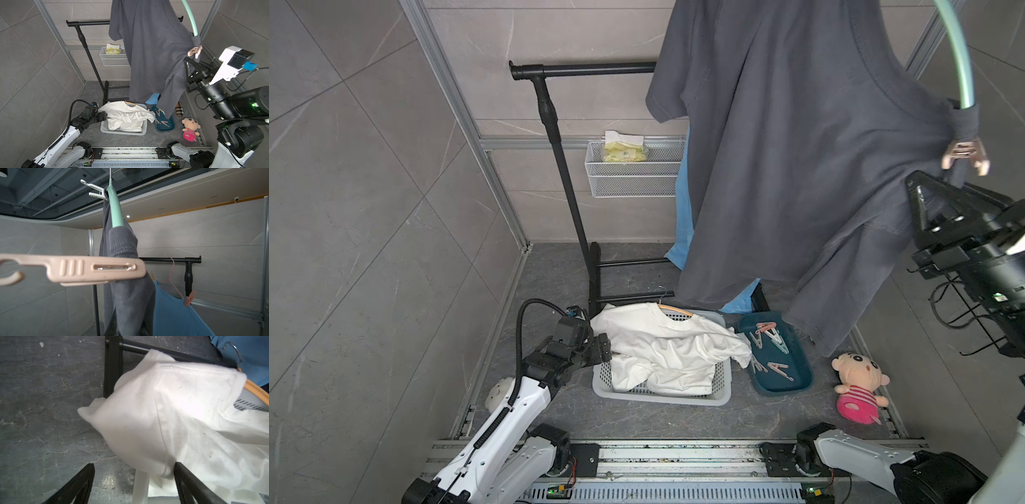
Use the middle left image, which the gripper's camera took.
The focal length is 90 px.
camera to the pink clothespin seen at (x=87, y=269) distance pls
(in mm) 57
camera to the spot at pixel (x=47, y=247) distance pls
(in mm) 699
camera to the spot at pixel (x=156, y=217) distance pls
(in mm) 645
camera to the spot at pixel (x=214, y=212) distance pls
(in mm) 496
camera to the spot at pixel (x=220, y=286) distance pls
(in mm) 518
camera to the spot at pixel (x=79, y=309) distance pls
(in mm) 916
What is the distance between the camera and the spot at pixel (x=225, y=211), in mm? 474
